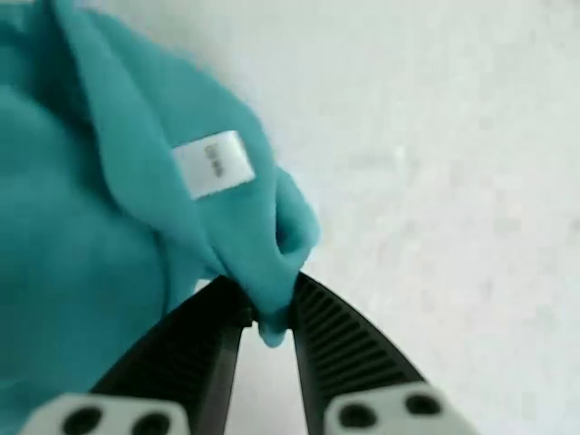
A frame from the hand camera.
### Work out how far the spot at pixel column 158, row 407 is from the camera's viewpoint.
2.8 inches.

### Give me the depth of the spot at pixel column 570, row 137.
6.1 inches.

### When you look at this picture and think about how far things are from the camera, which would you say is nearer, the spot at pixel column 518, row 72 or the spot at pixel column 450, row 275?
The spot at pixel column 518, row 72.

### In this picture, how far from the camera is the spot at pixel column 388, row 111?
5.9 inches.

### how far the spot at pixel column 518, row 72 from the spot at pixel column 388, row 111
1.8 inches.

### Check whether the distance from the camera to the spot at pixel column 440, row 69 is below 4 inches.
No.

